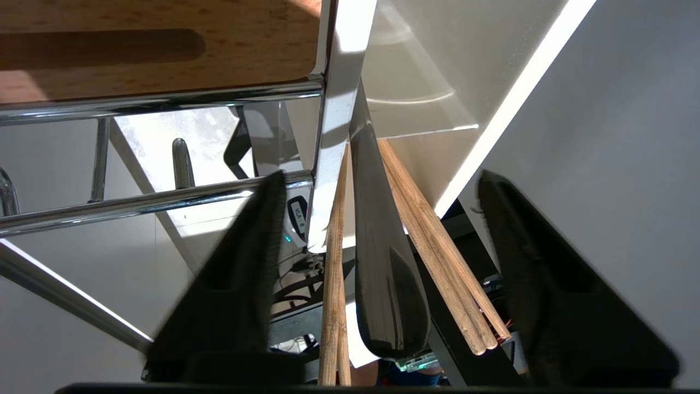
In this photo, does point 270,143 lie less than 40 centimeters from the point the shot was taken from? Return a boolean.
False
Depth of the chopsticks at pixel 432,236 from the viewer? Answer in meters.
0.186 meters
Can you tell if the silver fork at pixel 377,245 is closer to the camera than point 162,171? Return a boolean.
True
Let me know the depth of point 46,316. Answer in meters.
0.402 meters
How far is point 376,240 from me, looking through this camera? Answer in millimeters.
97 millimeters
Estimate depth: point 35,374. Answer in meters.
0.365 meters
